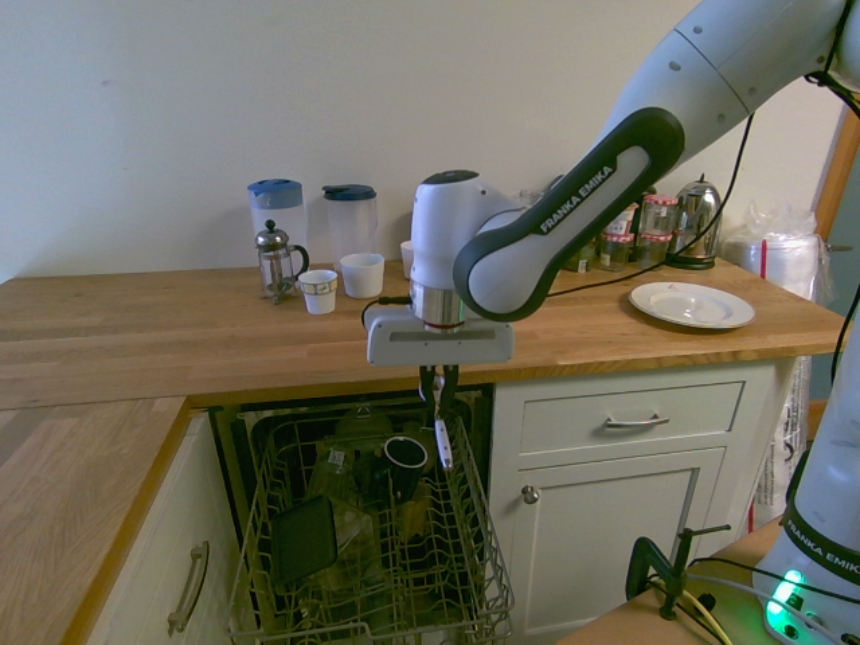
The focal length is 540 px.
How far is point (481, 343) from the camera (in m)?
0.730
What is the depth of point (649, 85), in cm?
49.0
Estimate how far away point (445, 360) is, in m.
0.738
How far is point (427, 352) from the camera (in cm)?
72.8
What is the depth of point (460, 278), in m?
0.561
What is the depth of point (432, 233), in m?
0.630
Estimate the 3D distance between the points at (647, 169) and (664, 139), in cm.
2.9
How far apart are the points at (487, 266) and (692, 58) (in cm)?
25.6
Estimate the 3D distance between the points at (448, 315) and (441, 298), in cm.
2.4
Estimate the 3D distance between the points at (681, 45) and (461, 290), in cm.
30.1
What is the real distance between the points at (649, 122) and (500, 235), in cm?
16.4
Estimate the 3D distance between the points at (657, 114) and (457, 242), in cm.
24.7
